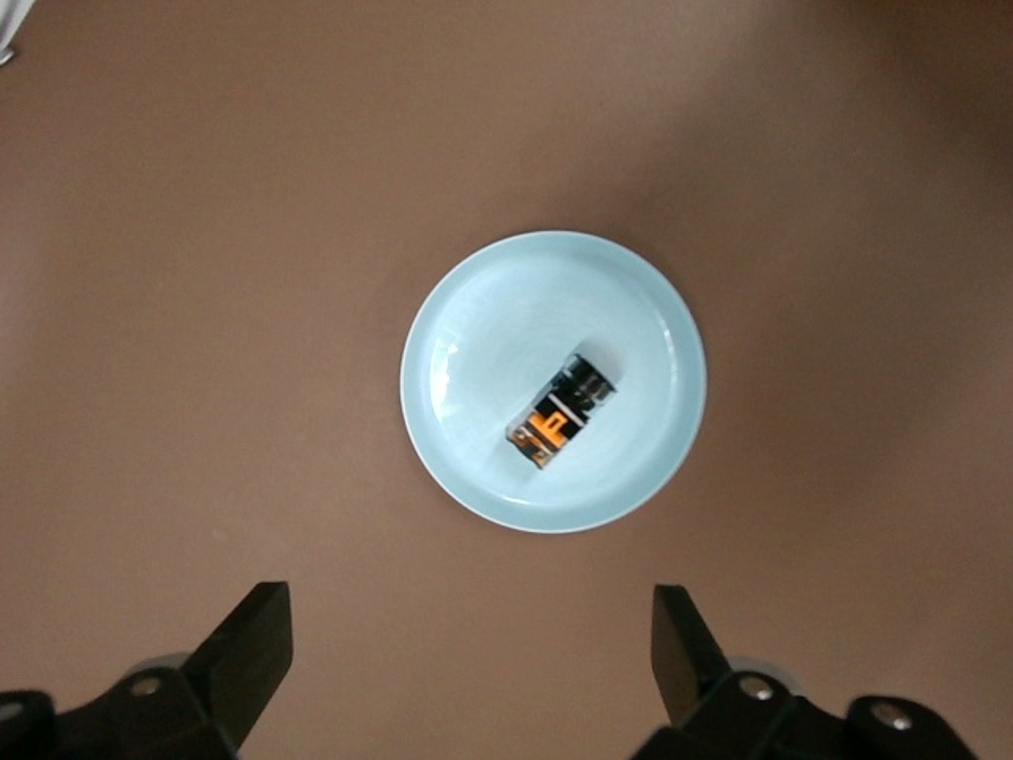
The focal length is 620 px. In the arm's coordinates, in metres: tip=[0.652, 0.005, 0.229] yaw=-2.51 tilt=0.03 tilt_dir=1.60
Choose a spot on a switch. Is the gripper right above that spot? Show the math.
Switch: at (562, 417)
Where the gripper would land: (501, 445)
Error right in the image ~ 0.037 m
Error up in the image ~ 0.021 m
Image right, in the arm's axes = (cos(yaw), sin(yaw)) = (cos(-2.51), sin(-2.51)) = (-0.807, -0.590)
Image up, in the arm's axes = (-sin(yaw), cos(yaw)) = (0.590, -0.807)
Move = error right * image right + error up * image up = 0.037 * (-0.807, -0.590) + 0.021 * (0.590, -0.807) = (-0.017, -0.039) m
New position = tip + move = (0.652, 0.005) + (-0.017, -0.039) = (0.635, -0.034) m
Length of the move = sqrt((-0.017)**2 + (-0.039)**2) = 0.043 m
Lined up (within 0.02 m)? 0.043 >= 0.02, so no
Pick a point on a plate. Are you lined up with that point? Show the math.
Plate: at (475, 339)
Where the gripper would land: (501, 445)
Error right in the image ~ -0.015 m
Error up in the image ~ 0.066 m
Image right, in the arm's axes = (cos(yaw), sin(yaw)) = (cos(-2.51), sin(-2.51)) = (-0.807, -0.590)
Image up, in the arm's axes = (-sin(yaw), cos(yaw)) = (0.590, -0.807)
Move = error right * image right + error up * image up = -0.015 * (-0.807, -0.590) + 0.066 * (0.590, -0.807) = (0.051, -0.044) m
New position = tip + move = (0.652, 0.005) + (0.051, -0.044) = (0.703, -0.039) m
Length of the move = sqrt(0.051**2 + (-0.044)**2) = 0.067 m
Lined up (within 0.02 m)? 0.067 >= 0.02, so no
